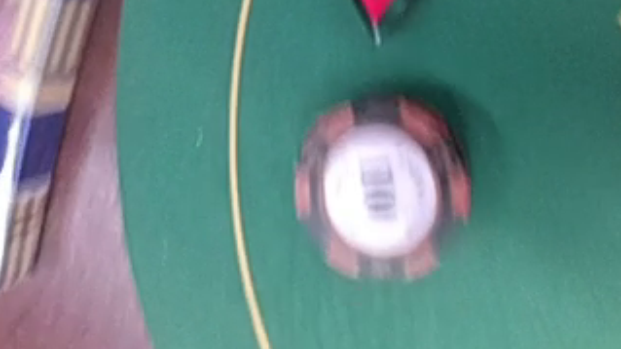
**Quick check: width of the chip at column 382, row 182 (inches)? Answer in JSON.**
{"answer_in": 1.6}

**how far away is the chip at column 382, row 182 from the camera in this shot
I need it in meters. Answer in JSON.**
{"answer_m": 0.147}

